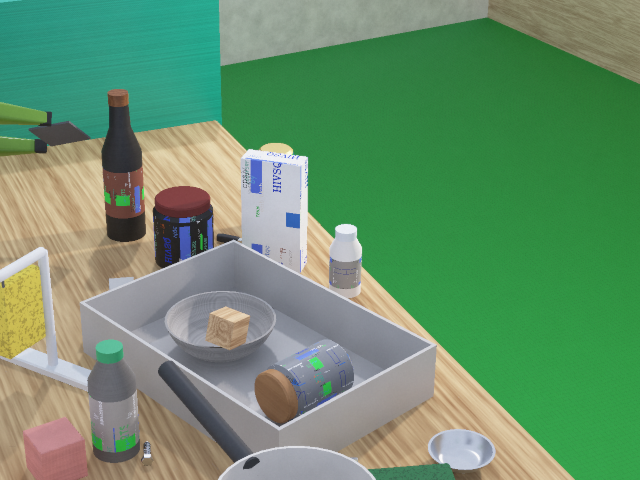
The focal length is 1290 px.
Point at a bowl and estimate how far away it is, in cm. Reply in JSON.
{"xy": [461, 450], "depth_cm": 149.9}
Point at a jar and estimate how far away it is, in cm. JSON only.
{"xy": [182, 224], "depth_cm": 183.3}
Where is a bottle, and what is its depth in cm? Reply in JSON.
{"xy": [113, 405], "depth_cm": 144.0}
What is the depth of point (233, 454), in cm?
134.2
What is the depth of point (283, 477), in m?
1.362
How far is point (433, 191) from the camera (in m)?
4.268
